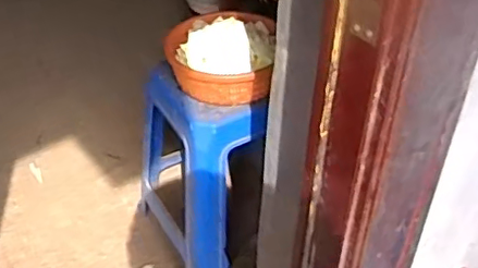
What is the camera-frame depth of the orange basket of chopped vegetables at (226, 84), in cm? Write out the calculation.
Edge pixels: (167, 64), (272, 65)
Physical size parallel to the image plane ≈ 22.9 cm
Size in the image = √((272 - 167)² + (65 - 64)²) = 105 px
Focal length ≈ 610 px
Depth = focal length × physical size / size in the image = 610 × 22.9 / 105 = 133.0 cm
